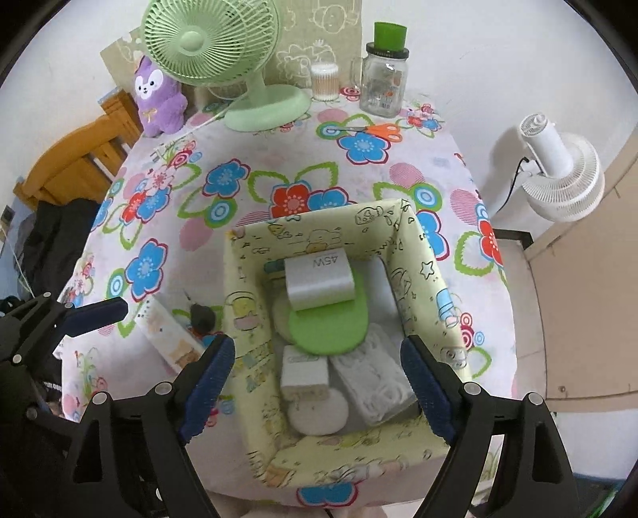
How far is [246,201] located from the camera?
0.32 m

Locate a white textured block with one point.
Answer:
(371, 383)

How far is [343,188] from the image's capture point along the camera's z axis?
316mm

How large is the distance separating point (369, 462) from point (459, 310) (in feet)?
0.64

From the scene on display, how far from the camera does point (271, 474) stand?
120mm

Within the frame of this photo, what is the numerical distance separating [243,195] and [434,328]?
11.47 inches

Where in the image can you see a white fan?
(558, 179)

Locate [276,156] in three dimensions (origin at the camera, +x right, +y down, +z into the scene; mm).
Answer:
(-62, -181, 349)

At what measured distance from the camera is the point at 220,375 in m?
0.09

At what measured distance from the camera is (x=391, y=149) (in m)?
0.34

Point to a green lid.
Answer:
(390,36)

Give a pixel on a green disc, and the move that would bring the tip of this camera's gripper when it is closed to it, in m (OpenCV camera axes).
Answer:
[331,331], offset (0.012, 0.014, 0.079)

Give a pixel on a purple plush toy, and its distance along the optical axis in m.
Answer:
(158,100), 0.336 m

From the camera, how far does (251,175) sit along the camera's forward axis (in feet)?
1.11

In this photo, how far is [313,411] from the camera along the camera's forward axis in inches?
7.73

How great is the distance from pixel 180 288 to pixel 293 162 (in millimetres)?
239

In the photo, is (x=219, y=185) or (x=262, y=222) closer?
(x=262, y=222)

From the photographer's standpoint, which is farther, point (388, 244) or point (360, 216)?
point (388, 244)

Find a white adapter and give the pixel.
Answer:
(305, 373)

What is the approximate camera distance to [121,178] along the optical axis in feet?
1.25

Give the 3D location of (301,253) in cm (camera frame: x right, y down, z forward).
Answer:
(-1.4, -1.8, 22.5)

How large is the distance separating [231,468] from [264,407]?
0.440 feet
